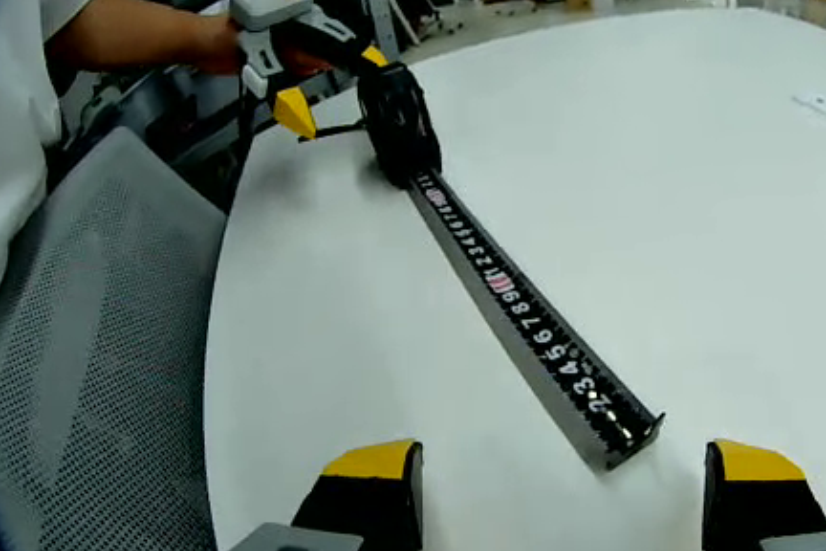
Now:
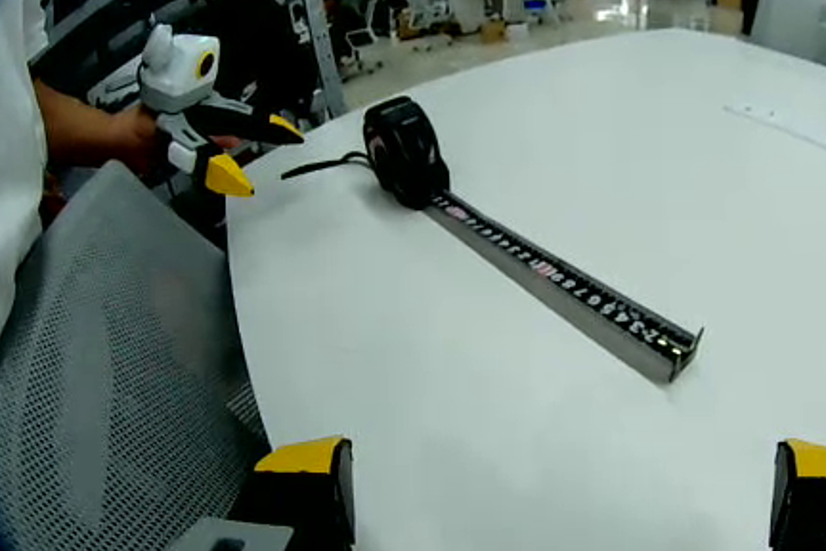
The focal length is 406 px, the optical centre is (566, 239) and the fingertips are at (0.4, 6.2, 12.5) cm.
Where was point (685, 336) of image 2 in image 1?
[642, 414]
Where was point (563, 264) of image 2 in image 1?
[522, 280]
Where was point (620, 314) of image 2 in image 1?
[569, 363]
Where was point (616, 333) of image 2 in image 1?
[558, 389]
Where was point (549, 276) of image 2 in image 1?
[501, 293]
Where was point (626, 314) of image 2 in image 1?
[576, 364]
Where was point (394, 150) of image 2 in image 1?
[377, 121]
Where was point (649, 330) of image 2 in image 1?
[599, 393]
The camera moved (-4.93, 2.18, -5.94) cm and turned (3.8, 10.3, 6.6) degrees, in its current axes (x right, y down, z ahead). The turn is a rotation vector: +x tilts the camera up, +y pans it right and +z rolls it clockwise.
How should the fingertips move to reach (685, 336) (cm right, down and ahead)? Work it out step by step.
Same point in image 1: (642, 414)
Lens distortion: small
With the camera's turn undone = (642, 414) rotated by (-3.8, -10.3, -6.6) degrees = (591, 437)
Shift in y = 437 − 336 = 101 px
Pixels from centre = 437 − 239 = 198 px
Depth = (focal length × move down − pixels from centre × move ahead) ÷ shift = (406 × 2.18 − 198 × (-5.94)) ÷ 101 = (885.08 − (-1176.12)) ÷ 101 = 2061.2 ÷ 101 = 20.4 cm
Right of the camera ≈ 6.3 cm
Down from the camera ≈ 5.1 cm
Offset = (right, down, depth) − fingertips = (6.3, 5.1, 20.4) − (0.4, 6.2, 12.5) = (5.9, -1.1, 7.9) cm
Between the fingers? no
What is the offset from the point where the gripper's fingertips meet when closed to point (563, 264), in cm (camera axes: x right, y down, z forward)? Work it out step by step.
Same point in image 1: (522, 280)
Lens distortion: small
With the camera's turn undone = (522, 280) rotated by (-3.8, -10.3, -6.6) degrees = (452, 319)
Shift in x = 452 − 563 = -111 px
Pixels from centre = 452 − 566 = -114 px
Depth = (focal length × move right − pixels from centre × move ahead) ÷ shift = (406 × (-4.93) − (-114) × (-5.94)) ÷ (-111) = (-2001.58 − 677.16) ÷ (-111) = -2678.74 ÷ (-111) = 24.1 cm
Right of the camera = (x − centre x) × depth ÷ focal length = (563 − 566) × 24.1 ÷ 406 = -0.2 cm
Down from the camera = (y − centre y) × depth ÷ focal length = (264 − 239) × 24.1 ÷ 406 = 1.5 cm
Offset = (right, down, depth) − fingertips = (-0.2, 1.5, 24.1) − (0.4, 6.2, 12.5) = (-0.6, -4.7, 11.6) cm
Between the fingers? no
